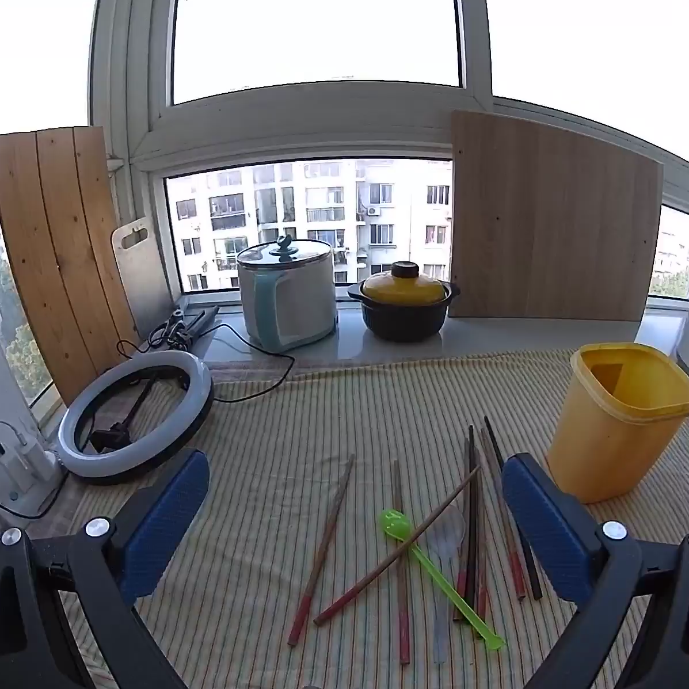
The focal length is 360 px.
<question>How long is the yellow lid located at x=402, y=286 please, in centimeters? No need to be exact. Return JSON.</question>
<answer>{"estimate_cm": 14}</answer>
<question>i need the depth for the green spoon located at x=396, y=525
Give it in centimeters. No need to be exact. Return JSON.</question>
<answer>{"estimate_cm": 29}</answer>
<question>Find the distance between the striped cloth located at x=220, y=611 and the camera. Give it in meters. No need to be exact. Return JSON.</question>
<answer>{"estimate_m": 0.22}</answer>
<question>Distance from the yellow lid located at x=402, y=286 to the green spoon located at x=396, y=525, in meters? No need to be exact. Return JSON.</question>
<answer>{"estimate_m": 0.39}</answer>
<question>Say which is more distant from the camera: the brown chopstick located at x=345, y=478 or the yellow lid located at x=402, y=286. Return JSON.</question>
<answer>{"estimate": "yellow lid"}</answer>
